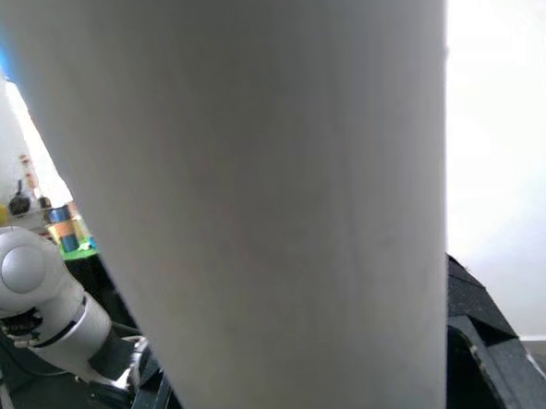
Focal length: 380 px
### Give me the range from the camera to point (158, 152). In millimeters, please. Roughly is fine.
about 44 mm

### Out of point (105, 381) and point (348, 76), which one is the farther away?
point (105, 381)

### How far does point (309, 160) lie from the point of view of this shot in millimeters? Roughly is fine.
about 45 mm

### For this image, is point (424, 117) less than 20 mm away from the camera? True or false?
false

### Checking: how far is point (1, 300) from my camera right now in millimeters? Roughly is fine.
about 292 mm

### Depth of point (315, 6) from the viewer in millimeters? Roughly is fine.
about 39 mm

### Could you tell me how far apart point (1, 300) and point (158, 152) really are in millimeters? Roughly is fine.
about 327 mm

